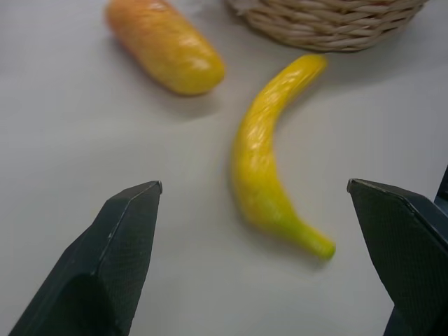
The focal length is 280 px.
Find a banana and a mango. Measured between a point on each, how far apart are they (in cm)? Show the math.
Banana: at (262, 161), depth ≈ 16.1 cm
Mango: at (168, 46), depth ≈ 19.1 cm
Difference across the image ≈ 10.1 cm
Depth difference = 19.1 - 16.1 = 3.0 cm
Straight-line distance = sqrt(difference across the image^2 + depth difference^2) = sqrt(10.1^2 + 3.0^2) = 10.5 cm
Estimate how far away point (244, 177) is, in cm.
15.8
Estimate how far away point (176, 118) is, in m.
0.20
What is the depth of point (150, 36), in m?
0.20
